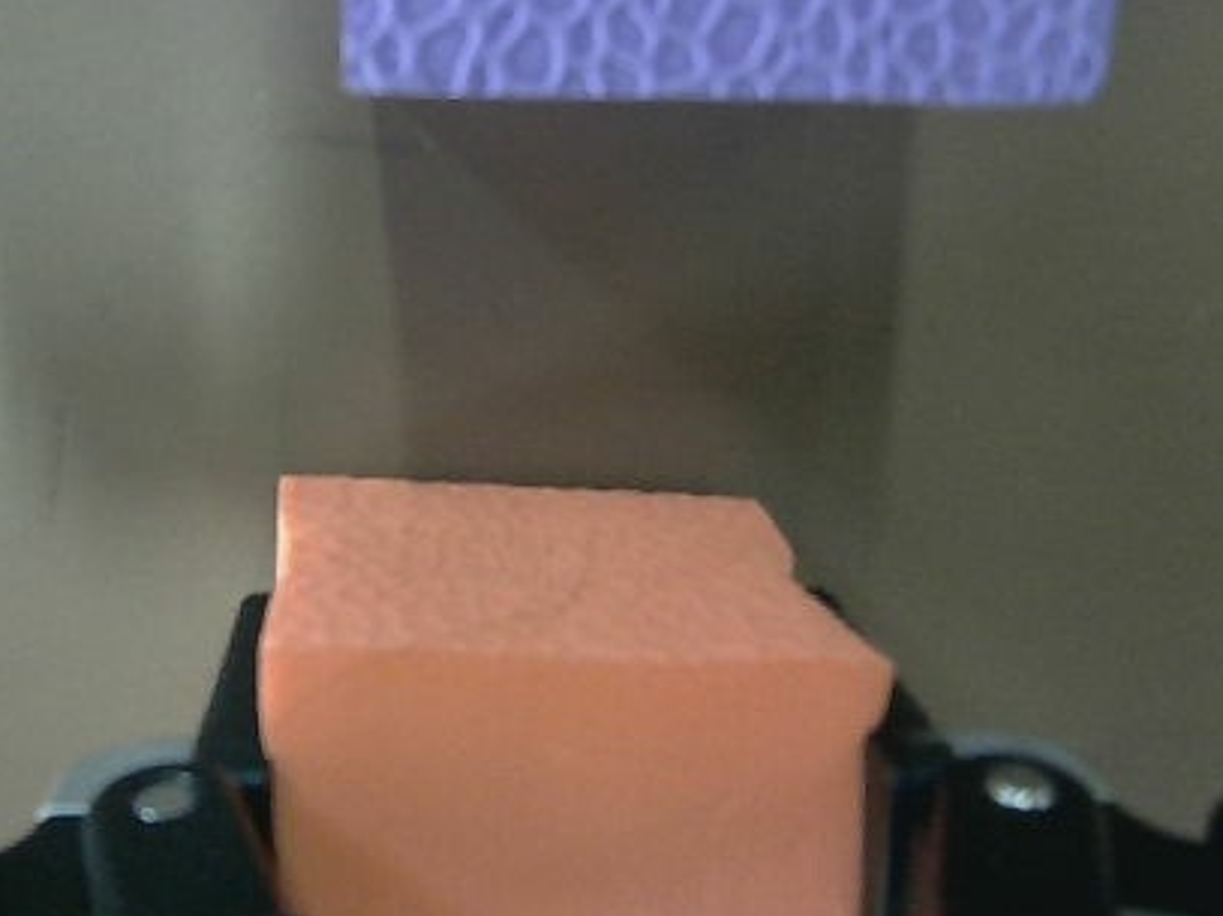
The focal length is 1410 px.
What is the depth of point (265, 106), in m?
0.166
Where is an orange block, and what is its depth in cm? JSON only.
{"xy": [569, 719], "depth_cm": 11.9}
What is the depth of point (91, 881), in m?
0.099
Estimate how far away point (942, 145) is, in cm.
17.0
